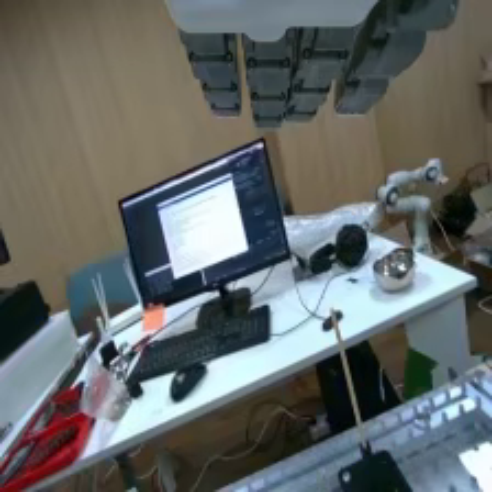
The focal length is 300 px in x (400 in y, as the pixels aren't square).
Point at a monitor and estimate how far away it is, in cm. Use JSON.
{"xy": [218, 222], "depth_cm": 105.1}
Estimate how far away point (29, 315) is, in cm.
112.6
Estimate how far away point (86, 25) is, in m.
2.515
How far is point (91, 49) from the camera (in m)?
2.542
